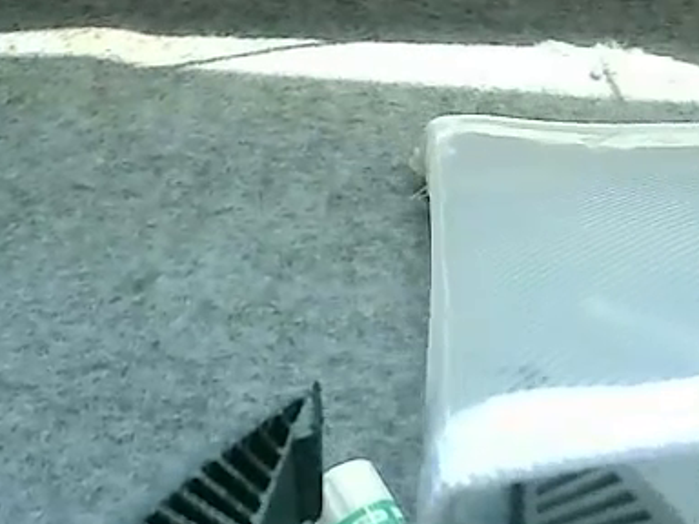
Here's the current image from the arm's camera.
true distance the spot at pixel 30,8 to the spot at pixel 139,362: 210 mm
which farther the spot at pixel 670,297 vs the spot at pixel 30,8: the spot at pixel 30,8
more distant of the spot at pixel 541,48 / the spot at pixel 20,262: the spot at pixel 541,48
the spot at pixel 139,362 observed depth: 239 mm
the spot at pixel 50,393 depth estimate: 232 mm
depth of the spot at pixel 164,146: 307 mm
